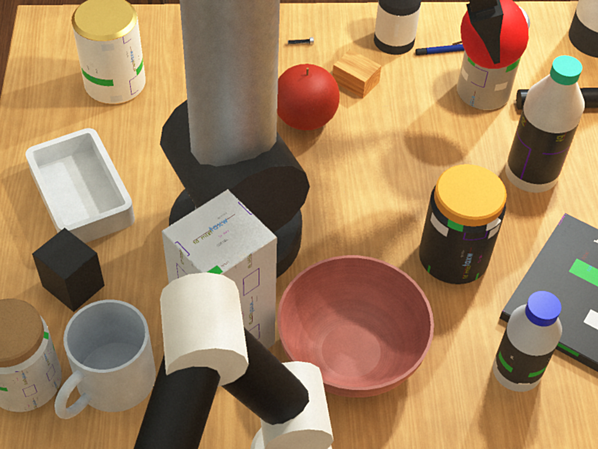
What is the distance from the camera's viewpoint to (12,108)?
1.192 m

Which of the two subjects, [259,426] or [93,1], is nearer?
[259,426]

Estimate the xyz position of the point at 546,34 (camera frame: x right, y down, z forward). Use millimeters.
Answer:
(321, -247, 1298)

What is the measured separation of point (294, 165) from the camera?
94.2cm

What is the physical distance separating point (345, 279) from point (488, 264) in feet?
0.530

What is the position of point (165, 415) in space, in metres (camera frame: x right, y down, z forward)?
(-0.092, 0.131, 0.686)

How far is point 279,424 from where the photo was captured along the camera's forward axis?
80.5 cm

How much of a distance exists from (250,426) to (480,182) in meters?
0.329

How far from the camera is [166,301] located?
2.329ft

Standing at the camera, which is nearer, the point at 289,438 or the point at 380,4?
the point at 289,438

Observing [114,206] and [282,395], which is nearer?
[282,395]

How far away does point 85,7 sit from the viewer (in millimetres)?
1140

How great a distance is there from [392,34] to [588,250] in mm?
368

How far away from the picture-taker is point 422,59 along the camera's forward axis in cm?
126.3

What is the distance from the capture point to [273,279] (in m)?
0.912

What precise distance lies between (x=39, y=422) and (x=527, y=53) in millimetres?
748

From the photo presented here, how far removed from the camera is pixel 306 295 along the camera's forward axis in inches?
39.60
